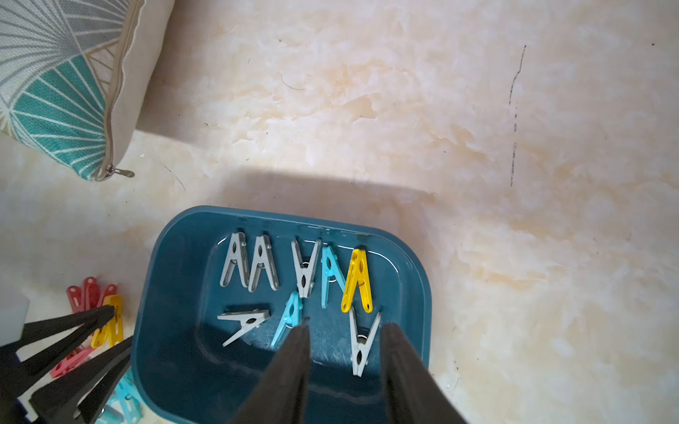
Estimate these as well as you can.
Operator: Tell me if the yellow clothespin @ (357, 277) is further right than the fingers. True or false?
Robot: True.
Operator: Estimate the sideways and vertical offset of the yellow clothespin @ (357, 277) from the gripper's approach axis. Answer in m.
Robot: To center the yellow clothespin @ (357, 277) on the tool axis, the gripper moves 0.015 meters right and 0.071 meters down.
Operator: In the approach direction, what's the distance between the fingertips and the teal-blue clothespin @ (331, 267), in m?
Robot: Still 0.130 meters.
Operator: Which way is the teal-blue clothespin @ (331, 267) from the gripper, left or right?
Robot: Easy: left.
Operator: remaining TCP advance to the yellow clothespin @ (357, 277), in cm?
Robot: About 11.7 centimeters.
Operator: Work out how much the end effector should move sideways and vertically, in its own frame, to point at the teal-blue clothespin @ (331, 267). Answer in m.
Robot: Move the gripper 0.010 meters left and 0.070 meters down.
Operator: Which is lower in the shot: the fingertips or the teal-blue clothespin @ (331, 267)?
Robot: In the shot, the fingertips appear lower than the teal-blue clothespin @ (331, 267).
